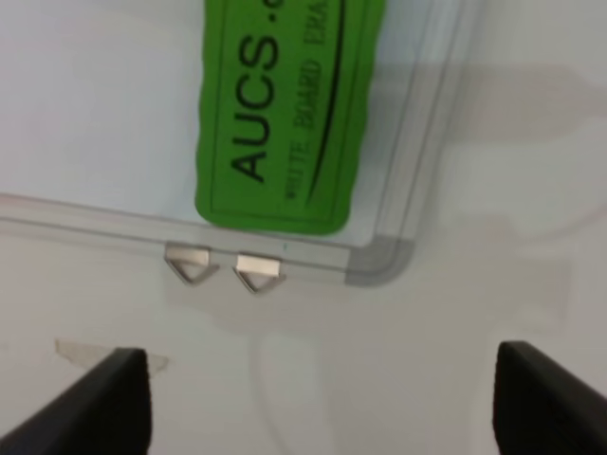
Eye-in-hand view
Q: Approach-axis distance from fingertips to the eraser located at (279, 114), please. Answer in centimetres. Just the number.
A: 10.1
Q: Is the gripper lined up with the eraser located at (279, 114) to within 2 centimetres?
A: no
